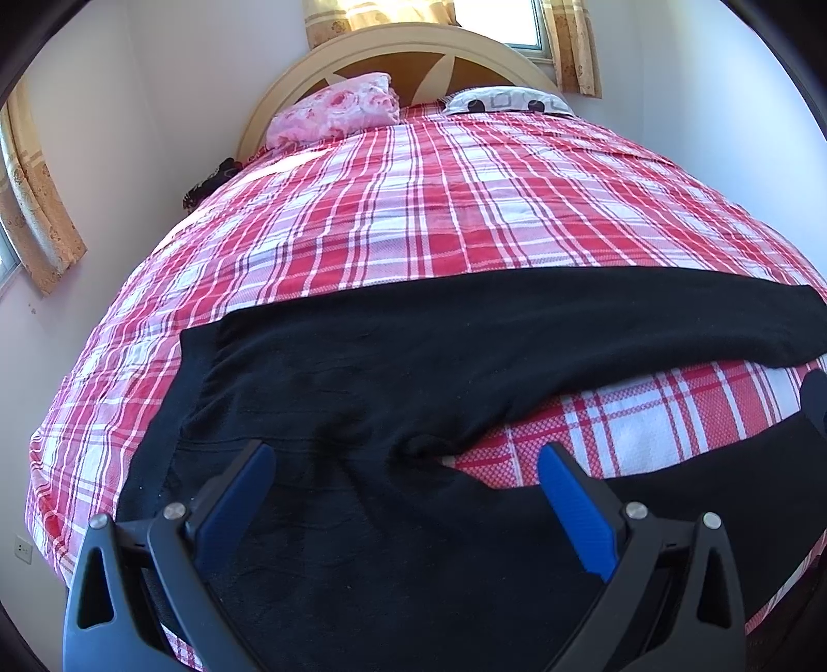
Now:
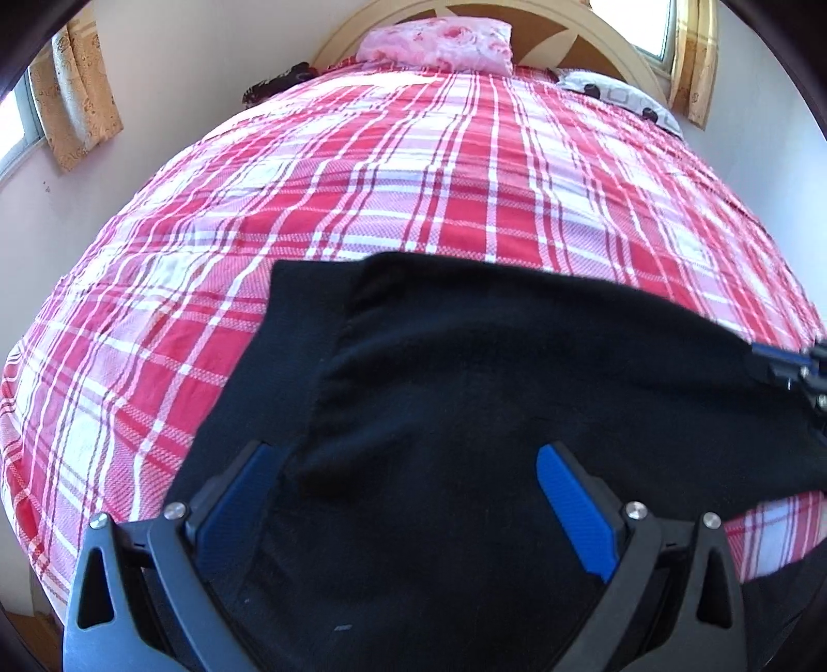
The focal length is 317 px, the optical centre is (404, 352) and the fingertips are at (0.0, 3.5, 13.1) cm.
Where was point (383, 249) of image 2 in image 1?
[241, 308]
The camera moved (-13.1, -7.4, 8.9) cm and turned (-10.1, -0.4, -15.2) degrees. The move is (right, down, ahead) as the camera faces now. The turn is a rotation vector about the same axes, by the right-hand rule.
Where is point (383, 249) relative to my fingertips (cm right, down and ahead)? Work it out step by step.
Same point in image 1: (241, 308)
Lens distortion: too large to triangulate
Estimated depth: about 21.2 cm
Right of the camera: about -1.4 cm
Down from the camera: about -7.1 cm
From the fingertips = (right, down, depth) - fingertips = (-1.4, -7.1, 21.2) - (0.0, 3.5, 13.1) = (-1.4, -10.6, 8.1) cm
Between the fingers? no
